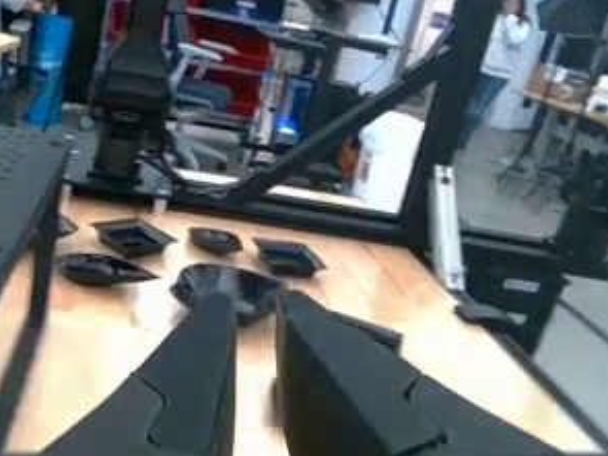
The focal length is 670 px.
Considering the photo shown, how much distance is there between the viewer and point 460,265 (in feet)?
2.538

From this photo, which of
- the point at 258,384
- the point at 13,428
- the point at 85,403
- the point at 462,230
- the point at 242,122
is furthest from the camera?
the point at 242,122

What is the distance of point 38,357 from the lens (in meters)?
0.424

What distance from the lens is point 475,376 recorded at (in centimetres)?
57.2

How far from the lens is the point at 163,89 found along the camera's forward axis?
2.300 feet

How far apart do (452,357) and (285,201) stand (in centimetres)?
30.6

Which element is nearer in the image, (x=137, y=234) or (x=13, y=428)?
(x=13, y=428)

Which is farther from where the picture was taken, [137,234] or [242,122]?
[242,122]

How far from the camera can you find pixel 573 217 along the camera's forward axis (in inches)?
35.15

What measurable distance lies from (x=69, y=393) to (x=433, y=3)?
150.93 inches

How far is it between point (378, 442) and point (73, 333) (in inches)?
17.24

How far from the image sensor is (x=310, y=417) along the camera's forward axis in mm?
84

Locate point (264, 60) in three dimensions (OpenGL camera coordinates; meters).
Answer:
(-0.233, 0.948, -3.787)

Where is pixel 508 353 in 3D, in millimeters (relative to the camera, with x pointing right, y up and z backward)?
(177, -111, -629)

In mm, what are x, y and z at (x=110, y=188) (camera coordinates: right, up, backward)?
(-216, 43, -721)

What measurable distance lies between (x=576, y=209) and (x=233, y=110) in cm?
298.0

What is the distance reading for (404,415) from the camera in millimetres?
67

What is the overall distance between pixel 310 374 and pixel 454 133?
0.763 m

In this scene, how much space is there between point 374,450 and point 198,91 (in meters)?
3.611

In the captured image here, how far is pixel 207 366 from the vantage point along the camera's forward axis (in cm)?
7.6

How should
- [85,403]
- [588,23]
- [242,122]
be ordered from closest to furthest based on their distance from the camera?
1. [85,403]
2. [242,122]
3. [588,23]

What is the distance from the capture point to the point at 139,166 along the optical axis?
2.486 feet

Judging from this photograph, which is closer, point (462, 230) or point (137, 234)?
point (137, 234)
